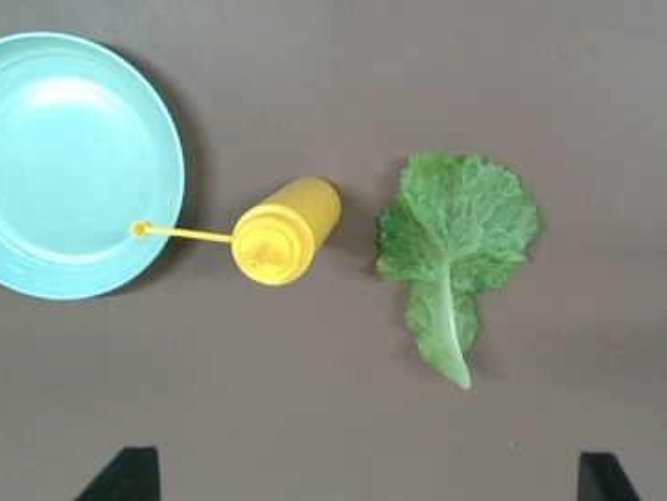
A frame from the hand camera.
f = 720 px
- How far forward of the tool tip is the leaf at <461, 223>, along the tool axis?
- 36.8 cm more.
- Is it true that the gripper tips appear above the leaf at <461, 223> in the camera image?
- No.
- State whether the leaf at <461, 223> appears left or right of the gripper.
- Right.
